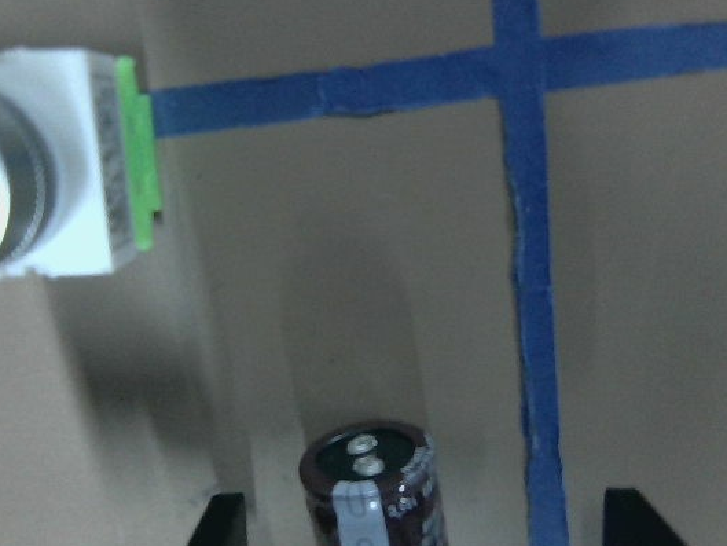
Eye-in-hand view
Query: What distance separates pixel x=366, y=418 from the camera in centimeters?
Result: 15.5 cm
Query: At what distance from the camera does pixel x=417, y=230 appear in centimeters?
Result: 14.3 cm
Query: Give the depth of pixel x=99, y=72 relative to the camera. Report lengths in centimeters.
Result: 10.6 cm
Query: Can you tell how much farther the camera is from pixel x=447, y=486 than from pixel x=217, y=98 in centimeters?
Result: 2.5 cm
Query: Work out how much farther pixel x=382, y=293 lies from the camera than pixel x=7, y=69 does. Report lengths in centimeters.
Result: 4.9 cm
